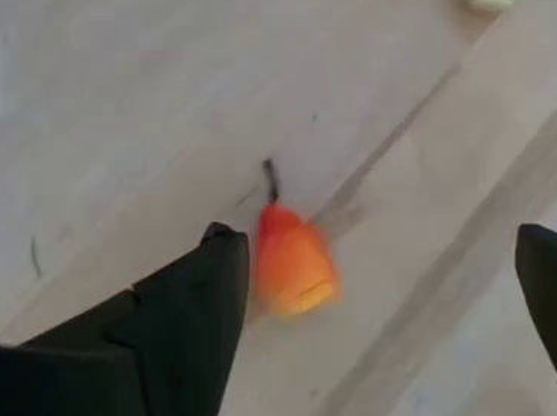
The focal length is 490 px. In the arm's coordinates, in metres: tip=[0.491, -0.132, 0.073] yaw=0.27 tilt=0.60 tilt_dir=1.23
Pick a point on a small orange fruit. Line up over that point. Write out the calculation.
Small orange fruit: pixel (292, 263)
Going straight down, the gripper lands at: (310, 236)
Offset right in the picture: about -0.007 m
Offset up in the picture: about -0.009 m
Picture right, in the arm's axes = (cos(yaw), sin(yaw)) = (cos(0.27), sin(0.27)) = (0.964, 0.267)
Picture up, in the arm's axes = (-sin(yaw), cos(yaw)) = (-0.267, 0.964)
Move = offset right * picture right + offset up * picture up = -0.007 * (0.964, 0.267) + (-0.009) * (-0.267, 0.964) = (-0.004, -0.011) m
Goal = tip + move = (0.491, -0.132) + (-0.004, -0.011) = (0.487, -0.143) m
Distance to move = sqrt((-0.004)^2 + (-0.011)^2) = 0.012 m
Lined up already (within 0.02 m)? 0.012 < 0.02, so yes
